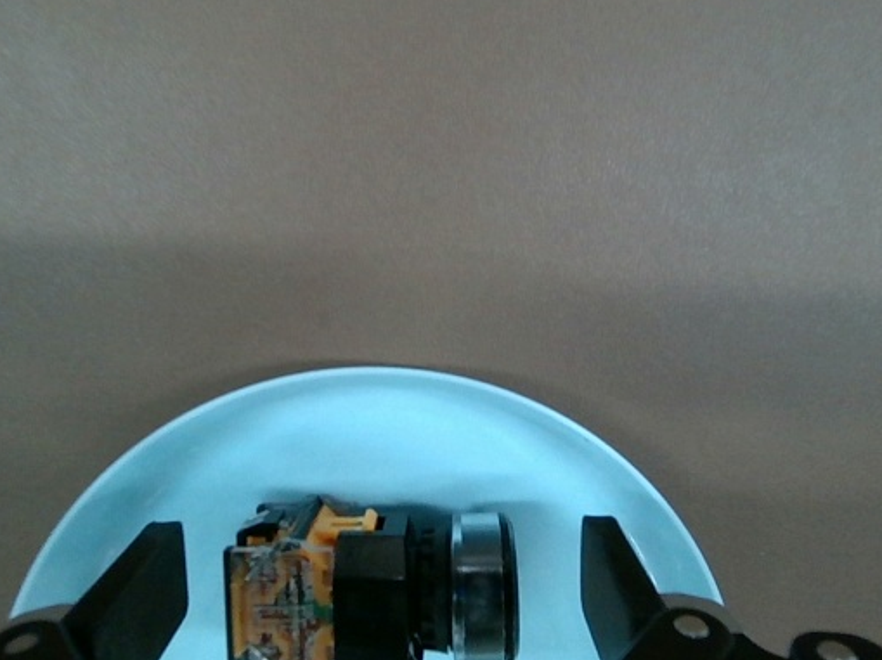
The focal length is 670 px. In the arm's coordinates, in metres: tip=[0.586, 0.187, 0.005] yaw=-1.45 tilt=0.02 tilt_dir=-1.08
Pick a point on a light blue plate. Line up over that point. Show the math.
Light blue plate: at (389, 430)
Going straight down, the gripper lands at: (387, 533)
Offset right in the picture ≈ 0.001 m
Offset up in the picture ≈ 0.021 m
Picture right, in the arm's axes = (cos(yaw), sin(yaw)) = (cos(-1.45), sin(-1.45)) = (0.121, -0.993)
Picture up, in the arm's axes = (-sin(yaw), cos(yaw)) = (0.993, 0.121)
Move = offset right × picture right + offset up × picture up = 0.001 × (0.121, -0.993) + 0.021 × (0.993, 0.121) = (0.021, 0.002) m
Goal = tip + move = (0.586, 0.187) + (0.021, 0.002) = (0.607, 0.189) m
Distance to move = √(0.021² + 0.002²) = 0.021 m
Lined up to begin with (within 0.02 m)? 0.021 ≥ 0.02, so no
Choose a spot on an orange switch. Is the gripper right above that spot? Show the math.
Orange switch: at (371, 612)
Going straight down, the gripper lands at: (387, 533)
Offset right in the picture ≈ -0.003 m
Offset up in the picture ≈ -0.011 m
Picture right, in the arm's axes = (cos(yaw), sin(yaw)) = (cos(-1.45), sin(-1.45)) = (0.121, -0.993)
Picture up, in the arm's axes = (-sin(yaw), cos(yaw)) = (0.993, 0.121)
Move = offset right × picture right + offset up × picture up = -0.003 × (0.121, -0.993) + (-0.011) × (0.993, 0.121) = (-0.011, 0.002) m
Goal = tip + move = (0.586, 0.187) + (-0.011, 0.002) = (0.575, 0.189) m
Distance to move = √((-0.011)² + 0.002²) = 0.011 m
Lined up (within 0.02 m)? 0.011 < 0.02, so yes
